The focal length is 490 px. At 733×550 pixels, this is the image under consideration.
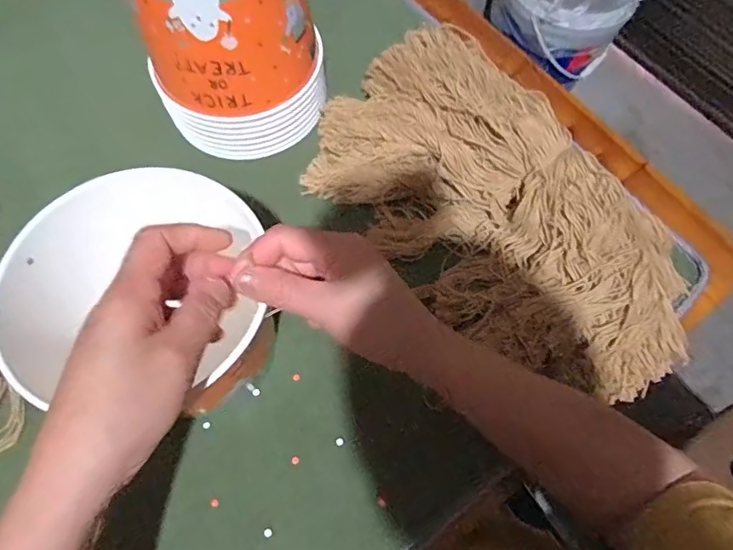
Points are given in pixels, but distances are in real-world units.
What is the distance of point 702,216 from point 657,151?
23.5cm

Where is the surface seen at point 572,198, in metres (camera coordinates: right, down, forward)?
(0.170, -0.063, 0.404)

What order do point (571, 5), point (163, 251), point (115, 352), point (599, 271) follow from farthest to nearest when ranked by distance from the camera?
point (571, 5)
point (599, 271)
point (163, 251)
point (115, 352)

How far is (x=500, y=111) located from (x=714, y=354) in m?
1.073

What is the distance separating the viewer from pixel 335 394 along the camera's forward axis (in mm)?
412

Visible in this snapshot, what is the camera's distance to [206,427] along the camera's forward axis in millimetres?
401

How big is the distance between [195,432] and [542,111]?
40.3 cm

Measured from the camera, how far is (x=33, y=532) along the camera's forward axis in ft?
0.674

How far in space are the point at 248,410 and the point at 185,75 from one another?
0.285m

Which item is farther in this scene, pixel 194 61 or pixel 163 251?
pixel 194 61

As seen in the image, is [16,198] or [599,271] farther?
[16,198]

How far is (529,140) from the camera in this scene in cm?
42.1

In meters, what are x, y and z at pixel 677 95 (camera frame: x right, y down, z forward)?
(0.915, -0.528, 1.435)

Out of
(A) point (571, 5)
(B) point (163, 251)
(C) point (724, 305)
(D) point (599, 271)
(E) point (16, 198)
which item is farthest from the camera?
(C) point (724, 305)

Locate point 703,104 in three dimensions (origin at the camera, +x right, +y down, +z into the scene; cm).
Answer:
(98.0, -49.6, 141.5)

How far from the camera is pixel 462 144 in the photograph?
43.8cm

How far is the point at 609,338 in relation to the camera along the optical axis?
38.9 cm

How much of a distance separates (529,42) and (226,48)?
39.90 inches

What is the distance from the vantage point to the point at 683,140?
1393 mm

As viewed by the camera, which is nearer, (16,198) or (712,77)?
(16,198)

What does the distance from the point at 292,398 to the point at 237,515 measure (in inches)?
3.77

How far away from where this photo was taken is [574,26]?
1092mm

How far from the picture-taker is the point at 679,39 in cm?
134.5
